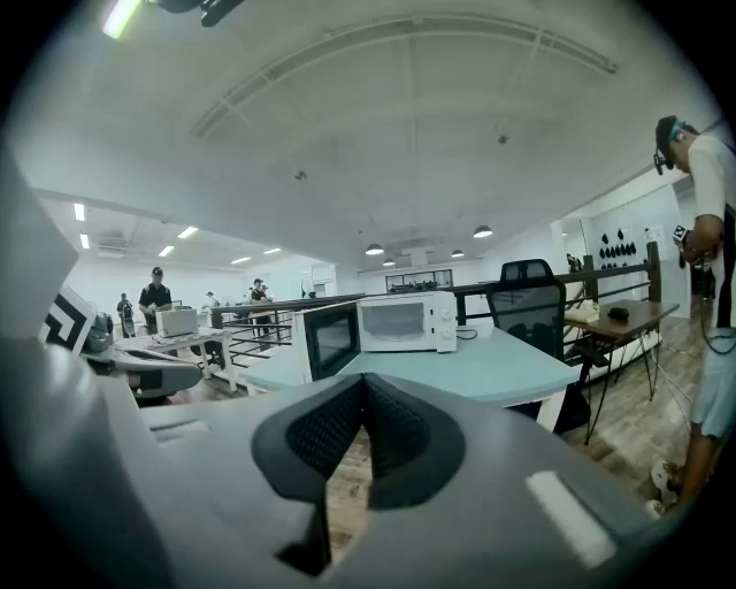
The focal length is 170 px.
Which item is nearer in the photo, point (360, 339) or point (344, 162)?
point (360, 339)

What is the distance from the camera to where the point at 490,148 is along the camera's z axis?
206.6 centimetres

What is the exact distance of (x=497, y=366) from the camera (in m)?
0.521

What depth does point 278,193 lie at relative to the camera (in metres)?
2.702

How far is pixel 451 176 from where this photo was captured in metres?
2.906

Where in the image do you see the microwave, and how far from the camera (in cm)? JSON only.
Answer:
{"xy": [403, 322], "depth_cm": 84.0}

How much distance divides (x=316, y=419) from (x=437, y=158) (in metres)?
3.749

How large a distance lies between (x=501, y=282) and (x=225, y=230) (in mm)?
3930

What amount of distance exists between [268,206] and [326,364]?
3.290 m

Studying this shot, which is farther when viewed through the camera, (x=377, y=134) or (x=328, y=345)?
(x=377, y=134)

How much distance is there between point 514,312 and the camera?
1.022 meters

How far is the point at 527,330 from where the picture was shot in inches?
37.64

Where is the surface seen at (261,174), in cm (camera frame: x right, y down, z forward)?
(-168.8, -189.2, 223.9)

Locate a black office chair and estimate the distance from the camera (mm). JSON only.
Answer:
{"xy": [528, 305], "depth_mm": 972}

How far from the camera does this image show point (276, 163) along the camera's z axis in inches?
87.65

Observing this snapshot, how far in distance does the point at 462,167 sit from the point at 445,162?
356 mm

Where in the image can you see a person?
(707,229)

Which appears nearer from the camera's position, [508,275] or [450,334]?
[450,334]

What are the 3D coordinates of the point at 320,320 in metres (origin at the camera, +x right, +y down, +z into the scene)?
(-0.157, 0.098, 0.577)

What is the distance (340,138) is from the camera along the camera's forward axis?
221.4cm

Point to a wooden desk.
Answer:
(621, 318)
